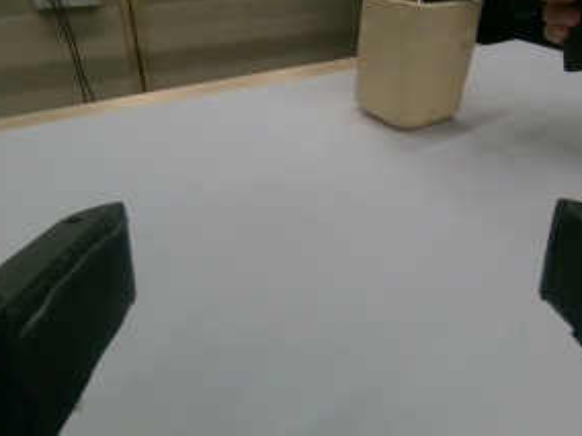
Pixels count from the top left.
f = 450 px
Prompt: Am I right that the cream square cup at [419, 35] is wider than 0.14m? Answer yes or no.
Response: No

